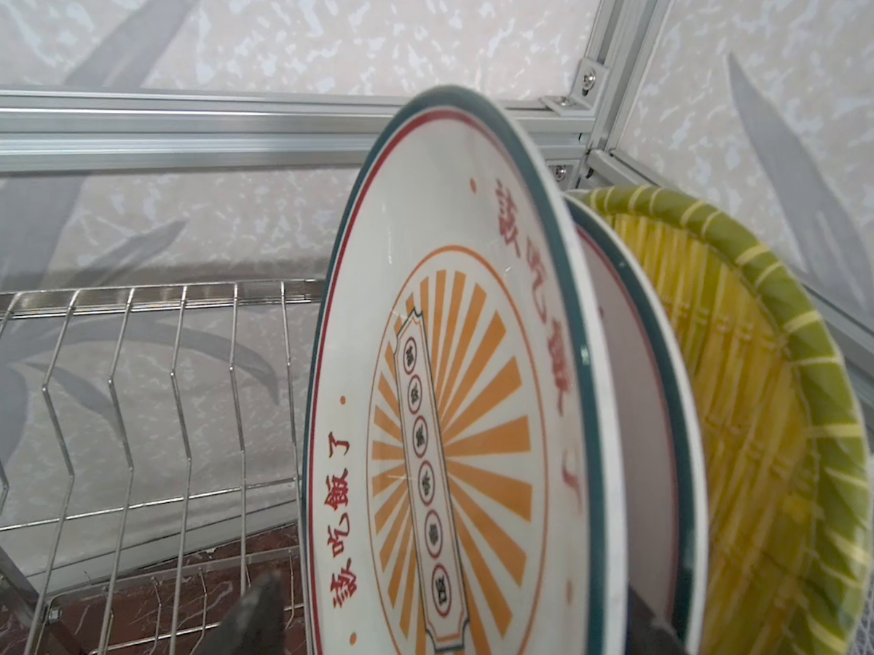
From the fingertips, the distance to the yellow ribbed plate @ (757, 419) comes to 9.9 cm.
